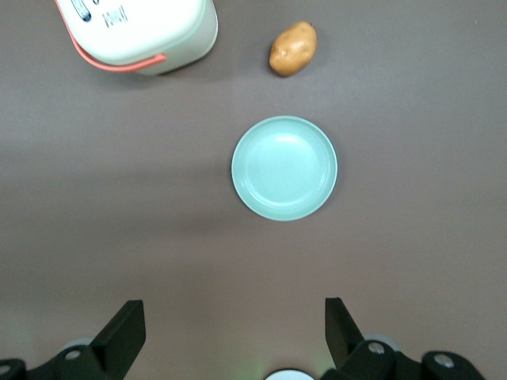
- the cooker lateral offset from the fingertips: left: 14 centimetres
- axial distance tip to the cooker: 28 centimetres
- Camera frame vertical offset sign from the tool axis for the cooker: up
